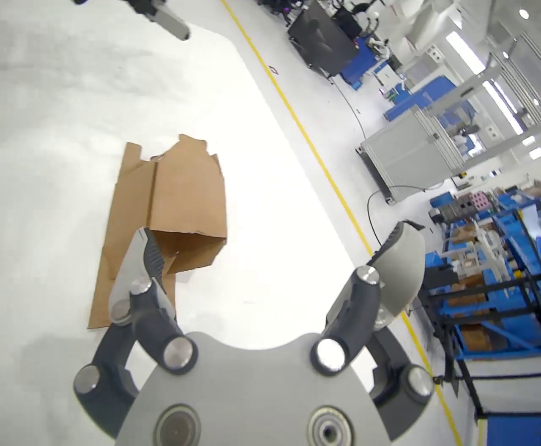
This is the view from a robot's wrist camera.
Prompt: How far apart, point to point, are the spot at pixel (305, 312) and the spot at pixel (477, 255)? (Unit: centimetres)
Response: Approx. 281.1cm

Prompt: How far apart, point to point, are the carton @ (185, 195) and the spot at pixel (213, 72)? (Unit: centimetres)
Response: Approx. 39.4cm

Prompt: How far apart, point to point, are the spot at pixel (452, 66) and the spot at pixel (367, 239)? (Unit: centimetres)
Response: Approx. 611.7cm

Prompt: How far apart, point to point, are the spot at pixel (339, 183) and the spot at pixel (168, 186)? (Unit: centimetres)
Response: Approx. 219.6cm

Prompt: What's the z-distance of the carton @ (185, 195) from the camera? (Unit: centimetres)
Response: Approx. 22.2cm

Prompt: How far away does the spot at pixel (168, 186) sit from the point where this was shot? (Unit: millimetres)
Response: Approx. 214mm

